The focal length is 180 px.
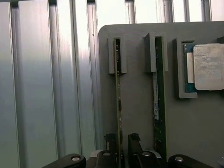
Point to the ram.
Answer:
(120,101)

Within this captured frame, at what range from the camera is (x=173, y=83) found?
0.181 m

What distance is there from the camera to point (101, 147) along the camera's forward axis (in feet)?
0.620

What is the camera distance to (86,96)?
18.8 cm

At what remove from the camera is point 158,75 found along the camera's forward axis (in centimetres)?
16.3

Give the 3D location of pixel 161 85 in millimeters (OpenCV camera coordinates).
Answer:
(42, 1, 157)

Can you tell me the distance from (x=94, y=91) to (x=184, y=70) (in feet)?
0.294

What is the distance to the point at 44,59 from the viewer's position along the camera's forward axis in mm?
186

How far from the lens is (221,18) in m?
0.188

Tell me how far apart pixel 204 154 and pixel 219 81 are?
75mm

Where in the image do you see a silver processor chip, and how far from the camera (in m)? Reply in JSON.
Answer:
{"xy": [215, 66], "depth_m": 0.170}

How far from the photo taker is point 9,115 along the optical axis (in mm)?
185

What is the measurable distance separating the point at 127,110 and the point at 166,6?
116mm

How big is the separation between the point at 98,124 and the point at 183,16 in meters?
0.142

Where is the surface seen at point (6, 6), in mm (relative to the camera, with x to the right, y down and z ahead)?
(-109, -80, 183)

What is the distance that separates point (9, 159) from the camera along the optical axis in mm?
187
